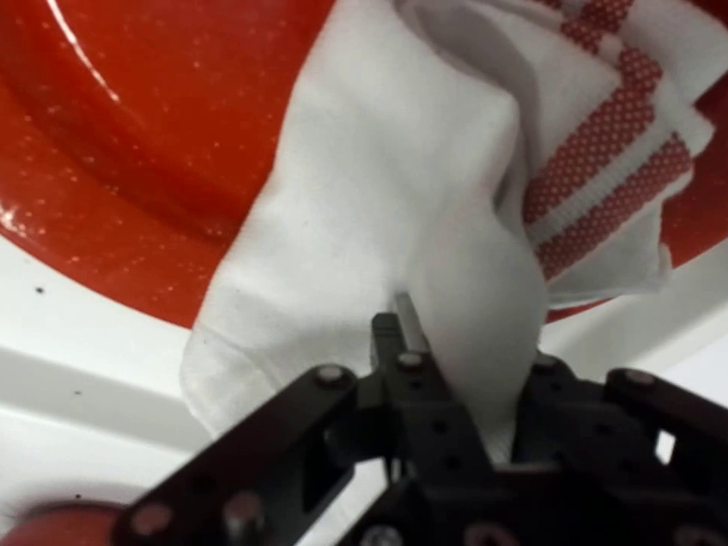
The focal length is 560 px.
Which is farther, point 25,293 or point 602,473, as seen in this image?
point 25,293

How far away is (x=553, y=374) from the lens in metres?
0.127

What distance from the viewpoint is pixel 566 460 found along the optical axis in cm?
10.0

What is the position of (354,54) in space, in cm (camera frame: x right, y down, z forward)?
(-0.2, -5.4, 13.8)

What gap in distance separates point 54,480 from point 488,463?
1.165ft

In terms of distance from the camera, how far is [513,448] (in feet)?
0.414

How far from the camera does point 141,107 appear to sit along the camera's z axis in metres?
0.152

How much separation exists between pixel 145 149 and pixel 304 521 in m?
0.113

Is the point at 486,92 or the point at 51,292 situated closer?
the point at 486,92

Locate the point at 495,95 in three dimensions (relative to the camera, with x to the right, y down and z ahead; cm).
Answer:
(3.1, -4.2, 13.3)

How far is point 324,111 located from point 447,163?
3.5 centimetres

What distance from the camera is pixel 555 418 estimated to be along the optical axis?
10.6 centimetres

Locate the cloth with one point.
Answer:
(352, 189)

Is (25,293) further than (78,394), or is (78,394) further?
(78,394)

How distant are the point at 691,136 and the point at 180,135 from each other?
13.3cm

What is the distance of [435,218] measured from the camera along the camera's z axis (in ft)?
0.474

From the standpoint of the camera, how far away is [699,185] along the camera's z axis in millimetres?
165

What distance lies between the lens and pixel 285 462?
94mm
